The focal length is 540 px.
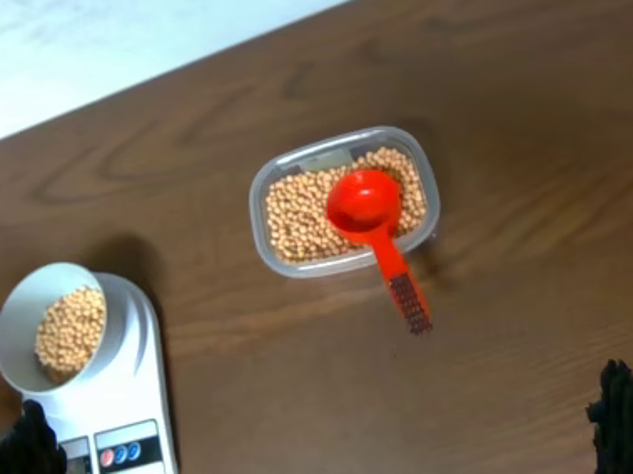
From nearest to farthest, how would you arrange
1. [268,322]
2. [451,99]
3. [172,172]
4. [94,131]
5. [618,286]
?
[618,286] → [268,322] → [451,99] → [172,172] → [94,131]

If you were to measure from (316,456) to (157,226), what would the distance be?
29.4 centimetres

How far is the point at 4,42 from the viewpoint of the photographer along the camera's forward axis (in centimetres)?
57.4

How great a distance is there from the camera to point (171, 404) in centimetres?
51.8

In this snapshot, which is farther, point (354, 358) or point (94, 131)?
point (94, 131)

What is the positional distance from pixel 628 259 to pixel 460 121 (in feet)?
0.657

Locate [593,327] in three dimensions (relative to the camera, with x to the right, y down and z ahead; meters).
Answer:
(0.229, 0.075, 0.448)

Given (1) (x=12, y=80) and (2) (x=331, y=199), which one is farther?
(1) (x=12, y=80)

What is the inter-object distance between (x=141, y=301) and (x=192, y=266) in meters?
0.063

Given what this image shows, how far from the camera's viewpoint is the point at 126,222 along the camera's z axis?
60.4 cm

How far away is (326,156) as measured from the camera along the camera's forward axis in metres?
0.496

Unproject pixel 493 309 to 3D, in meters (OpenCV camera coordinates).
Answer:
(0.154, 0.063, 0.474)

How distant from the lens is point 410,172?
47.9cm

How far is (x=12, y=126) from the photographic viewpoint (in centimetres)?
68.6

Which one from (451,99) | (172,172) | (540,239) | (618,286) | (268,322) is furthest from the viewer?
(172,172)

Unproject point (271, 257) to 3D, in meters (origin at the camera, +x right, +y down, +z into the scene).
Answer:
(-0.039, 0.018, 0.465)

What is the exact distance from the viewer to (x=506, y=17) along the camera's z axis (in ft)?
1.885

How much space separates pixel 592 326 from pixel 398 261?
0.174 m

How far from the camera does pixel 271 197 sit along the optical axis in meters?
0.499

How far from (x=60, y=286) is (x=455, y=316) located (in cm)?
37.4

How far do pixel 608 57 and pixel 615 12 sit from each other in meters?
0.055

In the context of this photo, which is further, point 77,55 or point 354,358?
point 77,55

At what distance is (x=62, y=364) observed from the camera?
0.503 meters
